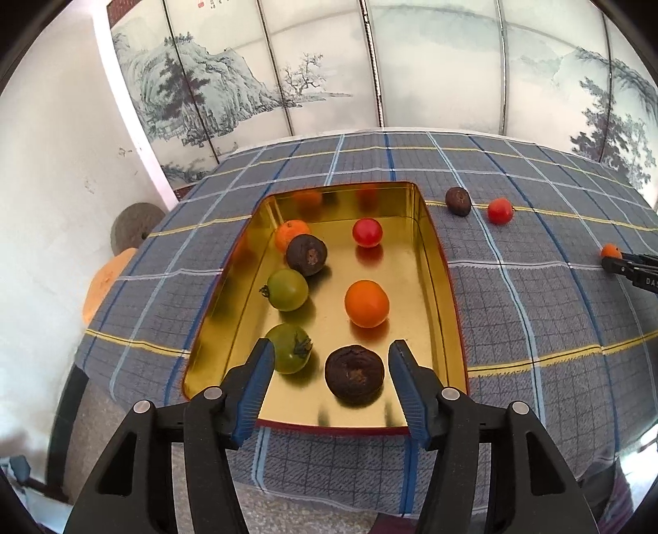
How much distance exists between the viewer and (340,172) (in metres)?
0.395

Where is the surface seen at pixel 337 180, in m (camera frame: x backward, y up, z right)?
(-0.376, 0.154, 0.010)

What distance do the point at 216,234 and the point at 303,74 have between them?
926 millimetres

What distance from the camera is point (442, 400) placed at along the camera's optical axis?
0.228 ft

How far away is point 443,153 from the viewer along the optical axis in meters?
0.403

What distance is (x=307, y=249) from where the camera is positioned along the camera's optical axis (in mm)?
229

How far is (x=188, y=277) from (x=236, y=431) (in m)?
0.270

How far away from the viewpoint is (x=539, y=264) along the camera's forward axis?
0.202 meters

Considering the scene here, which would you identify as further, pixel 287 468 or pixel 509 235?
pixel 509 235

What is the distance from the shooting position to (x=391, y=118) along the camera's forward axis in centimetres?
79.6

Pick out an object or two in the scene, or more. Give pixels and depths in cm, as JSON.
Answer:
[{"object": "dark wrinkled fruit", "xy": [355, 376], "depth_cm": 14.9}, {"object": "gold tin", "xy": [442, 263], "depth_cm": 17.0}, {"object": "red tomato", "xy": [500, 210], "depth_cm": 23.7}]

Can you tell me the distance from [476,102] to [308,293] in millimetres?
966

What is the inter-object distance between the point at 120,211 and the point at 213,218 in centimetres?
138.7

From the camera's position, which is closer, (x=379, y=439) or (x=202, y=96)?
(x=379, y=439)

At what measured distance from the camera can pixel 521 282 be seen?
7.66 inches

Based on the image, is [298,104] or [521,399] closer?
[521,399]

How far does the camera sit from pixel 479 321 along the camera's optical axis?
180 mm

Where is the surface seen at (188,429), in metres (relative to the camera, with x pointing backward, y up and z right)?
(-0.054, -0.043, -0.040)
